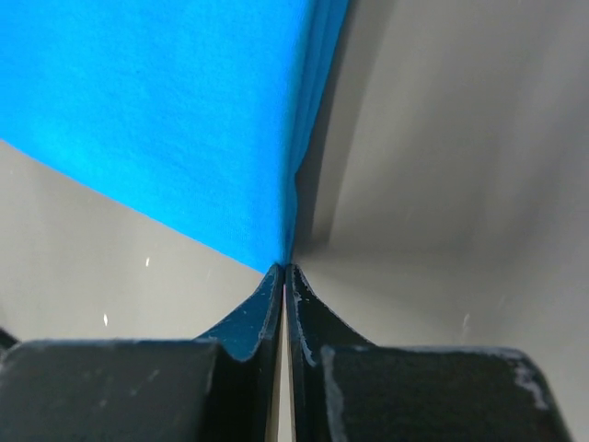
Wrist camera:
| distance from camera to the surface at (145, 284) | 22.1 cm |
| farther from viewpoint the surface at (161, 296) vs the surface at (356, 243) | the surface at (161, 296) |
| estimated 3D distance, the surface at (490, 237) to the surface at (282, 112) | 8.0 cm |
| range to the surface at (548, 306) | 11.5 cm |
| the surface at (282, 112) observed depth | 12.4 cm |
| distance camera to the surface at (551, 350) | 12.0 cm |
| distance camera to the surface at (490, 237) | 11.5 cm |
